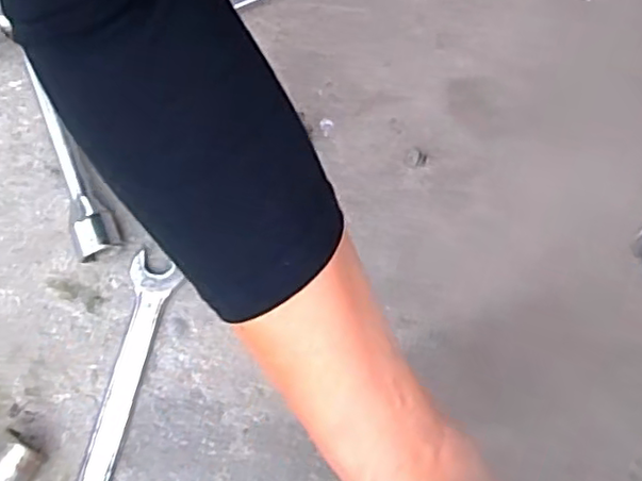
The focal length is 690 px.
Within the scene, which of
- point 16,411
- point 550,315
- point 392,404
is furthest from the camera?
point 550,315

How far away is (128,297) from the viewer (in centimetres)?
43.2

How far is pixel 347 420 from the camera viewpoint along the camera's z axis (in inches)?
11.66

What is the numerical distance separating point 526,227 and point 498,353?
0.083 meters

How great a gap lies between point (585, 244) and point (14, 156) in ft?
1.240

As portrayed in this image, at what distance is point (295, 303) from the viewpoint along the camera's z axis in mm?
283

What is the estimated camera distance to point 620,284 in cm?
47.2

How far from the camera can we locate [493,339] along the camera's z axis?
0.453m

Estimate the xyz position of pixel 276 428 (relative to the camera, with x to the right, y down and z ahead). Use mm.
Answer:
(-29, 115, 427)

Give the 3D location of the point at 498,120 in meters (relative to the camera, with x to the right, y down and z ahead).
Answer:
(0.116, -0.080, 0.483)

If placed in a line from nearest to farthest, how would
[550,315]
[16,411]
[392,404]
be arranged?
[392,404] < [16,411] < [550,315]

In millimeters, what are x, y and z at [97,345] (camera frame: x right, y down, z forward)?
(-142, 66, 424)

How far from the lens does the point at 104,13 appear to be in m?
0.227

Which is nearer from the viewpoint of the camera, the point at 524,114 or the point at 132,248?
the point at 132,248

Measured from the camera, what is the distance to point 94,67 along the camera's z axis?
0.783 feet

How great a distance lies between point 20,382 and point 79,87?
246mm

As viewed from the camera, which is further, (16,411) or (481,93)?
(481,93)

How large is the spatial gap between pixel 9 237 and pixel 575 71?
39.2 cm

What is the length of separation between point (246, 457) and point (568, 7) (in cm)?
36.8

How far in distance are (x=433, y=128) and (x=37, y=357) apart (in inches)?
11.82

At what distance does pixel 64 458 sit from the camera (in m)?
0.408

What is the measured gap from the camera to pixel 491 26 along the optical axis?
0.495 m

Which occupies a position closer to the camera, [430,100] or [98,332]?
[98,332]
